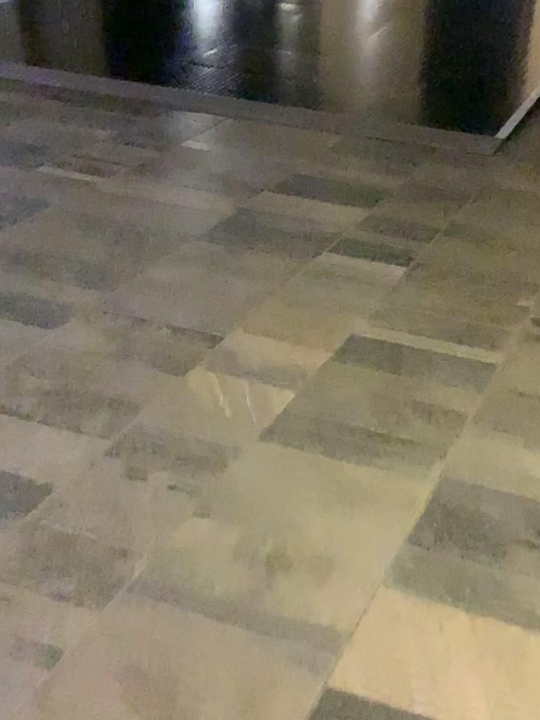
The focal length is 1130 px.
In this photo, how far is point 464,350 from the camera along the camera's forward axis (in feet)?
10.7

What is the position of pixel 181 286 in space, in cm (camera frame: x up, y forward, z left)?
(23, 359, 28)

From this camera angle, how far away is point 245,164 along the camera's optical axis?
4.83 m

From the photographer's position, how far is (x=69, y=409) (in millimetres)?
2878

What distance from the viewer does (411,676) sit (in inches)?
80.4

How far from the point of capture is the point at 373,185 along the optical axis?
4.60 metres

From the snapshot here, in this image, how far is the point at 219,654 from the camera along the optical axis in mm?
2084

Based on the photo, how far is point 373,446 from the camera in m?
2.77

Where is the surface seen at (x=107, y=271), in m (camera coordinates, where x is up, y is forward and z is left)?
(0.29, 3.68, 0.52)

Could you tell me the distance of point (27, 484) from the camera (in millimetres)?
2572

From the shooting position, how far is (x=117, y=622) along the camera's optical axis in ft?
7.09

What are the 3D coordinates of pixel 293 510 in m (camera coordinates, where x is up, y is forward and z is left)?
(-0.33, 2.51, -0.05)
